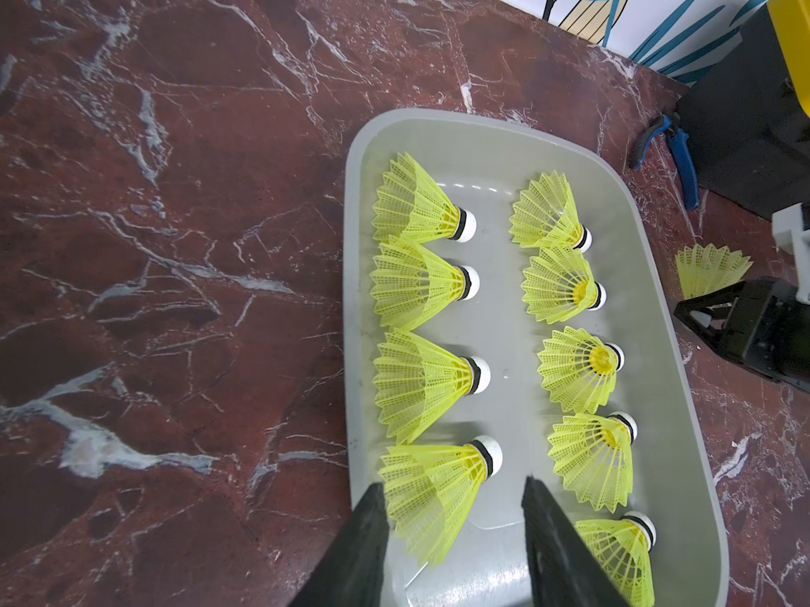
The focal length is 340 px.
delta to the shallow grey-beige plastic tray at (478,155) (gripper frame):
2 cm to the right; 6 cm up; 24 cm forward.
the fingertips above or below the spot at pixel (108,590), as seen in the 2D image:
Above.
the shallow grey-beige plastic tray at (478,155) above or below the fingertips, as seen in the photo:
Above.
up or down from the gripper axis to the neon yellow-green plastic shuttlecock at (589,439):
Down.
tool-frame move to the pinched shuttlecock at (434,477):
1 cm to the left; 7 cm down; 6 cm forward.
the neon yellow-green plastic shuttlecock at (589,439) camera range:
27 cm.
